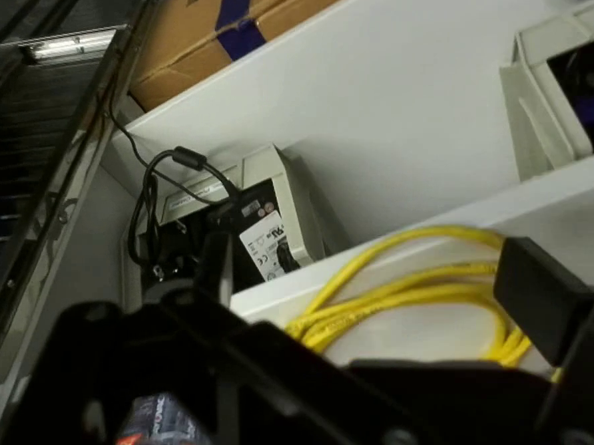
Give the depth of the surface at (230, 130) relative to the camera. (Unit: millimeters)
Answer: I'd say 594 mm.
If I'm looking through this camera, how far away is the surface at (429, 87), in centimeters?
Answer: Its depth is about 57.3 cm.
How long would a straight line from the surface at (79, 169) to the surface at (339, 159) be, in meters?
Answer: ~0.310 m
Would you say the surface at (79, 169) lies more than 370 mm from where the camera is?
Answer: yes
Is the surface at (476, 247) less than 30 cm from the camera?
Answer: yes
